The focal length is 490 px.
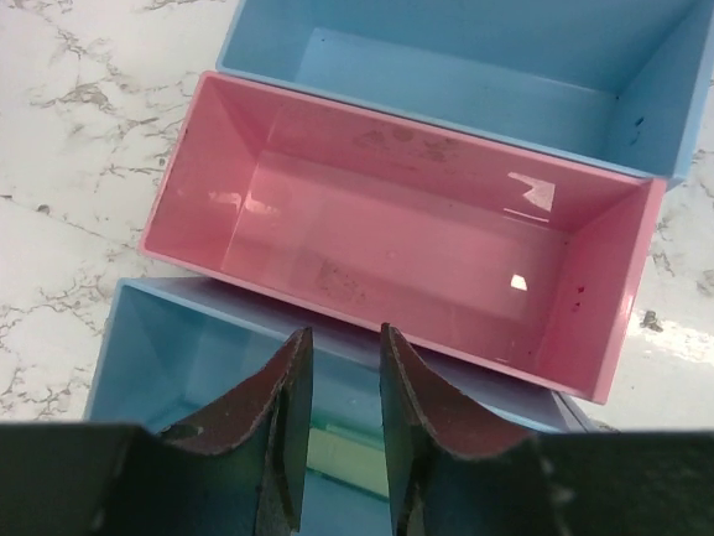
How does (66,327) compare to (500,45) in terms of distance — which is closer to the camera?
(500,45)

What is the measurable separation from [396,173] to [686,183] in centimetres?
13.5

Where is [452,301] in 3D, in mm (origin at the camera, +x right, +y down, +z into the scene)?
(44, 16, 226)

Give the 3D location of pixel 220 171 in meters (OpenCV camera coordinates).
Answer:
(-0.060, -0.043, 0.215)

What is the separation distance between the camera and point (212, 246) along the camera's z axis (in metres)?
0.23

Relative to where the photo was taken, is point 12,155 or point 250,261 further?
point 12,155

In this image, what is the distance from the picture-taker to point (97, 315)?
0.826 ft

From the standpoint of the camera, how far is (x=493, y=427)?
0.250 ft

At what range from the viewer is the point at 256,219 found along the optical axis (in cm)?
24.3

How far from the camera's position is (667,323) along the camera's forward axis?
217mm

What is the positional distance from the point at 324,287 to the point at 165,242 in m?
0.08

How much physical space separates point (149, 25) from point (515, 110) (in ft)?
0.69

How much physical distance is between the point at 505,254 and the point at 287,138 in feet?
0.37

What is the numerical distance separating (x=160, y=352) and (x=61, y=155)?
0.14 metres

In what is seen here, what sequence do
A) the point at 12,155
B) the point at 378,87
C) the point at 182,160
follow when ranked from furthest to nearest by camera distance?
the point at 12,155, the point at 378,87, the point at 182,160

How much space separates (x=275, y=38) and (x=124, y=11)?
124 mm

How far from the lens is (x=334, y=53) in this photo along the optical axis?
0.833ft

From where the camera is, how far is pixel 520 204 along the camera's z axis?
20.8cm

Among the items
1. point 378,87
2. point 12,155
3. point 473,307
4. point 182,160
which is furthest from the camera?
point 12,155

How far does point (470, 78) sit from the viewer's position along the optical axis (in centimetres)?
24.3

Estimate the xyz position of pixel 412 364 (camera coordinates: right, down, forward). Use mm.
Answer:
(13, 22, 111)

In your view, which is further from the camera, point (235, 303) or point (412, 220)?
point (412, 220)

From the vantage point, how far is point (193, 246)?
211 millimetres
